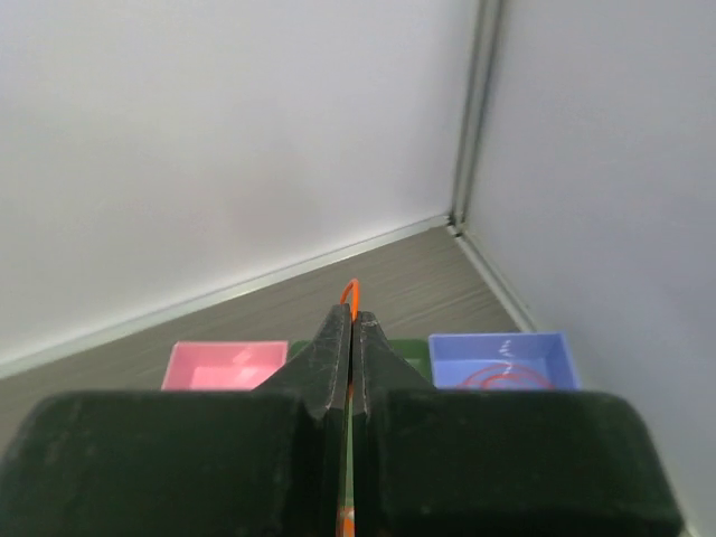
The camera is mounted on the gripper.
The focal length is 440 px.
Q1. hey which is further back, the spot at <593, 106> or the spot at <256, 361>
A1. The spot at <256, 361>.

Q2. Tell me how far into the scene the spot at <152, 122> sits, measured from the camera.
A2. 489 millimetres.

Q3. Taking depth into account, what's the distance between the spot at <593, 106> and the spot at <152, 122>?
A3. 475 millimetres.

Q4. Please tell me the depth of the spot at <423, 29> as seen from the camera.
A4. 527 millimetres.

Q5. Identify the one closer to the camera: the spot at <151, 151> or the spot at <24, 352>.
A5. The spot at <151, 151>.

Q6. Is the spot at <473, 35> in excess of 400 millimetres from the lens? Write 1 for yes and 0 for no.
A6. 1

Q7. What is the direct line distance between the spot at <473, 35> and the spot at <151, 151>?
A7. 424 millimetres.

